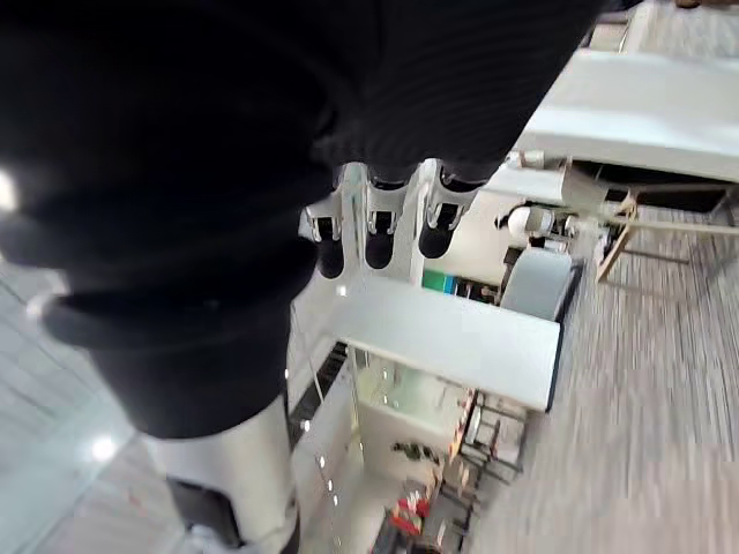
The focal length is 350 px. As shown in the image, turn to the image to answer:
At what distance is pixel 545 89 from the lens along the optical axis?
0.067 metres

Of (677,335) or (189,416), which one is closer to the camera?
(189,416)

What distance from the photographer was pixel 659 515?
1415 mm

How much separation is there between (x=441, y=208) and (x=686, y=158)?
1914mm

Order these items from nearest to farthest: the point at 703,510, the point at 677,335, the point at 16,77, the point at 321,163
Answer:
the point at 16,77
the point at 321,163
the point at 703,510
the point at 677,335

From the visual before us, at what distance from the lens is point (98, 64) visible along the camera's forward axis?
1.44 inches

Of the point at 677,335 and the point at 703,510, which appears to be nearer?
the point at 703,510

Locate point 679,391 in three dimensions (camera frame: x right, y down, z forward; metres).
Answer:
(1.424, 0.444, 1.548)

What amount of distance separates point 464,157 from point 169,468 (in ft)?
0.297

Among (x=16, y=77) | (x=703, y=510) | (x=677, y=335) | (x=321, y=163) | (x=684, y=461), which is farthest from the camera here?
(x=677, y=335)

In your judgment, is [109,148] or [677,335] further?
[677,335]

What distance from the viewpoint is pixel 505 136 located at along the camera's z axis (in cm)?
7.5

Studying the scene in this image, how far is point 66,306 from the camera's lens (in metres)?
0.050

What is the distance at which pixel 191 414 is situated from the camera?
0.062 metres

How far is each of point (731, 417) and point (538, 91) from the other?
5.762ft

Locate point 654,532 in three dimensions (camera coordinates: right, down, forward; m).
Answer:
(1.223, 1.000, 1.428)

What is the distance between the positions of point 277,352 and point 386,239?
0.420ft

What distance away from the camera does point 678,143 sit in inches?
56.37

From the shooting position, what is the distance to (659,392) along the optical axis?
66.69 inches

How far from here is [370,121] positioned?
0.064 meters

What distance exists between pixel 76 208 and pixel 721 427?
1848 mm

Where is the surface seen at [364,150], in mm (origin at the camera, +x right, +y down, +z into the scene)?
(1, -29, 72)
